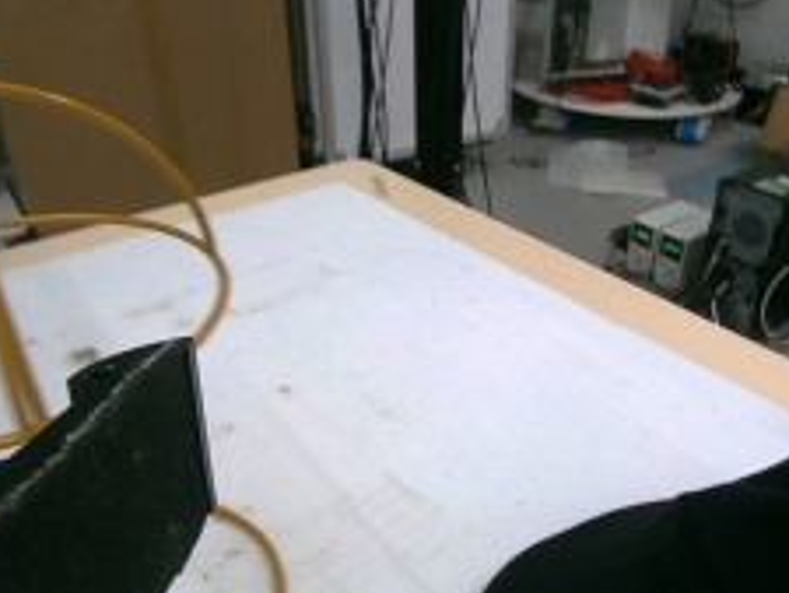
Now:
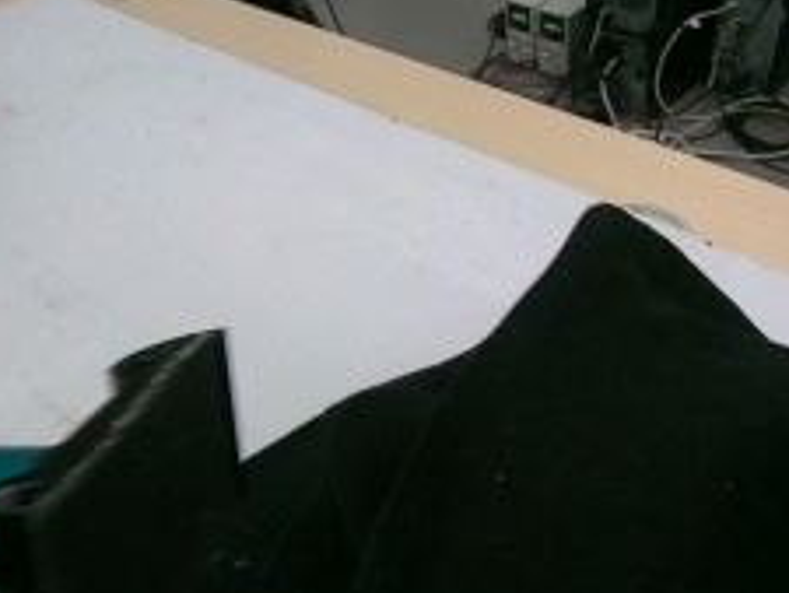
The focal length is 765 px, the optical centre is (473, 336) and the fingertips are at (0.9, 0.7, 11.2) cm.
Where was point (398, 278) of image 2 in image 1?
[632, 436]
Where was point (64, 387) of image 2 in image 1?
[404, 471]
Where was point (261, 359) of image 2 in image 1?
[541, 475]
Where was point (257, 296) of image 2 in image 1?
[533, 431]
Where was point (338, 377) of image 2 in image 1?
[597, 495]
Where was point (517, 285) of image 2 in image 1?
[719, 455]
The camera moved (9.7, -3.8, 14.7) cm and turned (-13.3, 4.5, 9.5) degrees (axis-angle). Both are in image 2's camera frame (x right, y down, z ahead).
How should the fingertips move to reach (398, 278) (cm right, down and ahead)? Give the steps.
Match in image 1: (632, 436)
Lens distortion: small
Without the rotation = (632, 436) rotated by (13.3, -4.5, -9.5) degrees = (570, 236)
Disparity in x = 570 − 398 = 172 px
Pixels from centre = 570 − 473 = 97 px
Depth = (focal length × move right − pixels from centre × move ahead) ÷ disparity = (765 × 9.7 − 97 × 14.7) ÷ 172 = (7420.5 − 1425.9) ÷ 172 = 5994.6 ÷ 172 = 34.9 cm
Right of the camera = (x − centre x) × depth ÷ focal length = (398 − 473) × 34.9 ÷ 765 = -3.4 cm
Down from the camera = (y − centre y) × depth ÷ focal length = (278 − 336) × 34.9 ÷ 765 = -2.6 cm
Offset = (right, down, depth) − fingertips = (-3.4, -2.6, 34.9) − (0.9, 0.7, 11.2) = (-4.3, -3.3, 23.7) cm
If I closed now, would that point be between the fingertips? no
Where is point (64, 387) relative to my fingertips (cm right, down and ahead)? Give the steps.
Match in image 1: (404, 471)
Lens distortion: small
Without the rotation = (404, 471) rotated by (13.3, -4.5, -9.5) degrees = (353, 308)
Disparity in x = 353 − 64 = 289 px
Pixels from centre = 353 − 473 = -120 px
Depth = (focal length × move right − pixels from centre × move ahead) ÷ disparity = (765 × 9.7 − (-120) × 14.7) ÷ 289 = (7420.5 − (-1764)) ÷ 289 = 9184.5 ÷ 289 = 31.8 cm
Right of the camera = (x − centre x) × depth ÷ focal length = (64 − 473) × 31.8 ÷ 765 = -17.0 cm
Down from the camera = (y − centre y) × depth ÷ focal length = (387 − 336) × 31.8 ÷ 765 = 2.1 cm
Offset = (right, down, depth) − fingertips = (-17.0, 2.1, 31.8) − (0.9, 0.7, 11.2) = (-17.9, 1.4, 20.6) cm
If I closed now, would that point be between the fingertips? no
